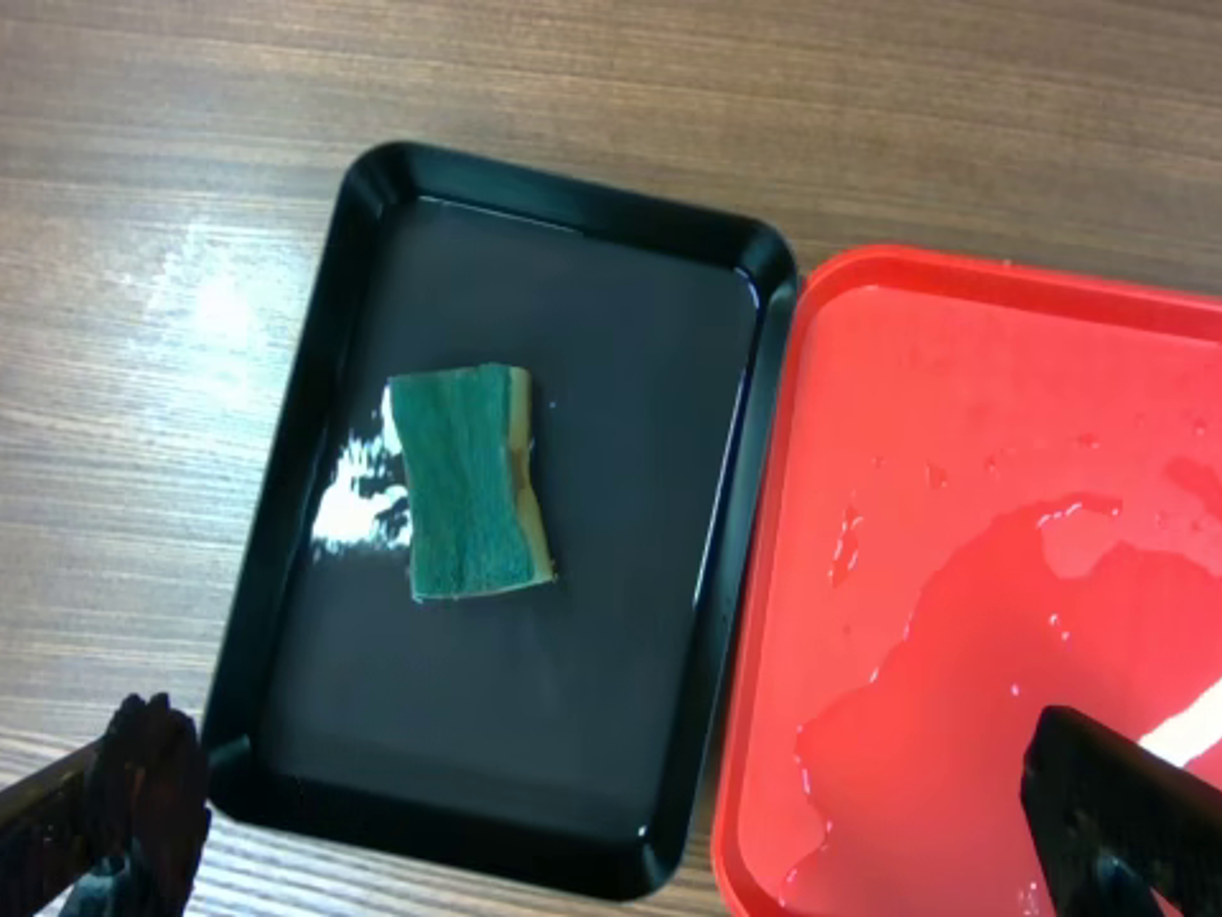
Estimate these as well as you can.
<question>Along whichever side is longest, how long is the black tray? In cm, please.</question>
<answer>27.9 centimeters</answer>
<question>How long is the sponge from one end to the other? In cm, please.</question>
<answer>8.8 centimeters</answer>
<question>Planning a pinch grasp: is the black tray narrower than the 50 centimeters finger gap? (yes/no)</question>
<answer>Yes</answer>
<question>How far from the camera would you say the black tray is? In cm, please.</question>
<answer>34.3 centimeters</answer>
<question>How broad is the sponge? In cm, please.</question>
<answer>4.8 centimeters</answer>
